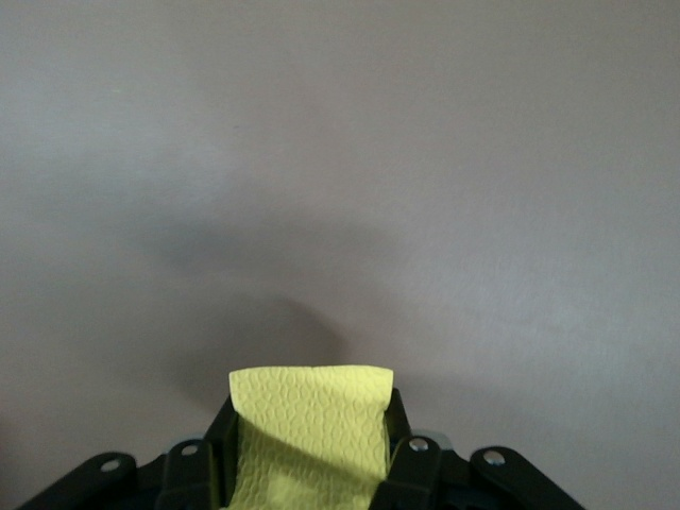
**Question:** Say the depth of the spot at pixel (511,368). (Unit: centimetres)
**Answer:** about 23.5 cm

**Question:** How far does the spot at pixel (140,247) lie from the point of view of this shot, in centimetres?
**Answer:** about 25.4 cm

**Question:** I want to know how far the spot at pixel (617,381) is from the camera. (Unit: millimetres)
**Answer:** about 231 mm

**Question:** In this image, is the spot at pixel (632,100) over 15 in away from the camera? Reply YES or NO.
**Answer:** NO

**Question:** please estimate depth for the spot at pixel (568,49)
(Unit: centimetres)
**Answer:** about 23.4 cm

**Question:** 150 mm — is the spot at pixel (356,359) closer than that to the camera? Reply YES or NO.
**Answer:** NO

